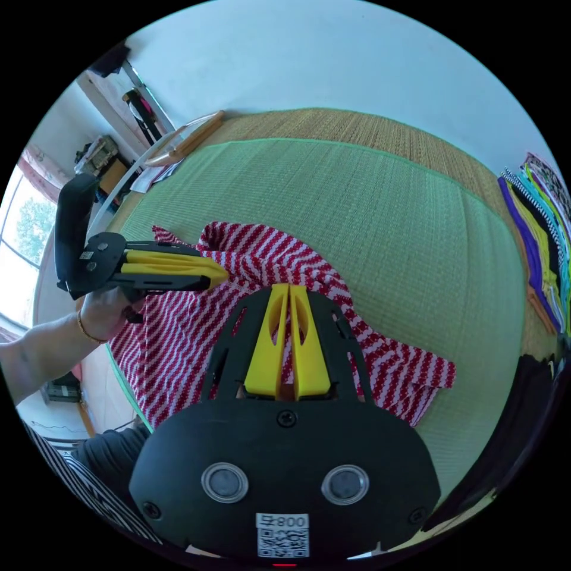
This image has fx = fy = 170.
Input: What distance is pixel (337, 202) from the camera at? Answer in mm.
Output: 276
Input: Find the distance between pixel (166, 347) and the camera. Answer in mm.
Output: 250
Input: Does the camera see pixel (340, 200) from a shorter distance than pixel (408, 273)? Yes or no?
Output: no
Input: Report the depth value at pixel (210, 426). Answer in mm.
Output: 40
Input: What's the camera's distance to pixel (218, 174)? Answer in mm.
Output: 392
Input: Find out if pixel (317, 231) is farther than 120 millimetres from the camera
Yes or no?
Output: yes
